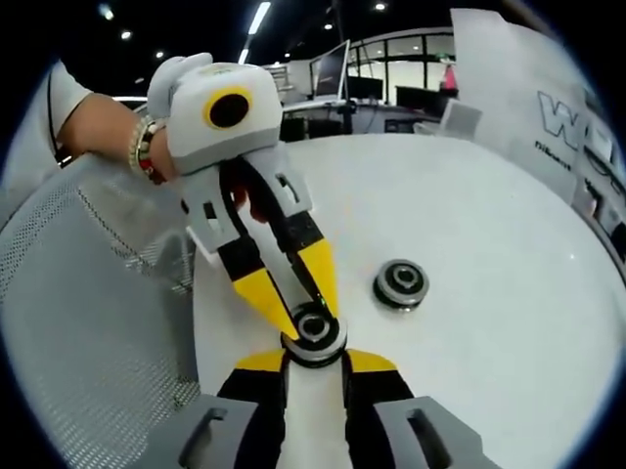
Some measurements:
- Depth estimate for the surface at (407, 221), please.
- 23.0 cm
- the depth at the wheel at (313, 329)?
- 12.2 cm
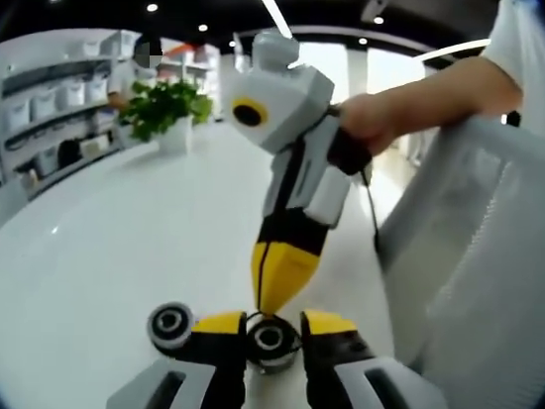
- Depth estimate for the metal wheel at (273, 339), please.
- 11.9 cm
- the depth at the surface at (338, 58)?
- 382.7 cm
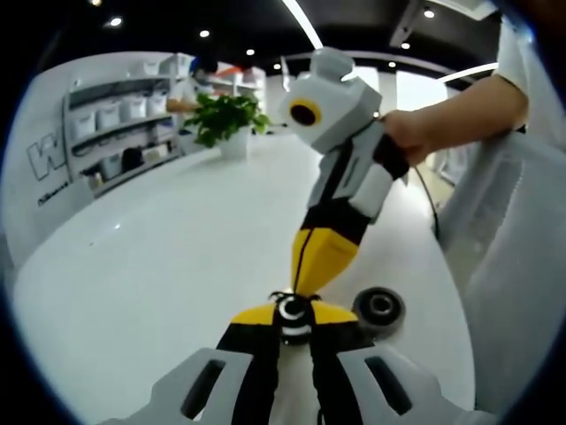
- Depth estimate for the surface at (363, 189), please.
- 10.4 cm
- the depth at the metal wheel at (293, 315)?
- 11.7 cm
